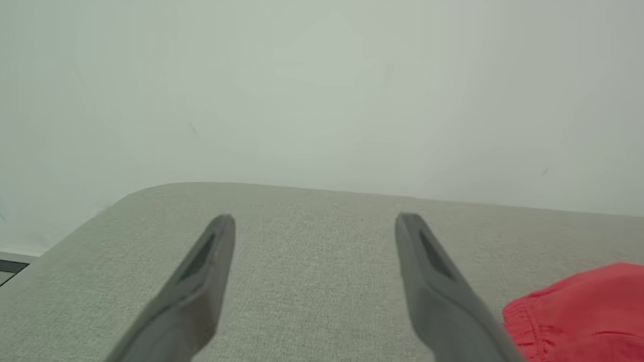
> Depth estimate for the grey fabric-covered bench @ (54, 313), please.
~300 millimetres
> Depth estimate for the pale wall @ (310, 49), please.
~624 millimetres
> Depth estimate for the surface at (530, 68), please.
~596 millimetres
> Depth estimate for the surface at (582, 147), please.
~623 millimetres
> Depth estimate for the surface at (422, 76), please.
~617 millimetres
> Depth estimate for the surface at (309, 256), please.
~360 millimetres
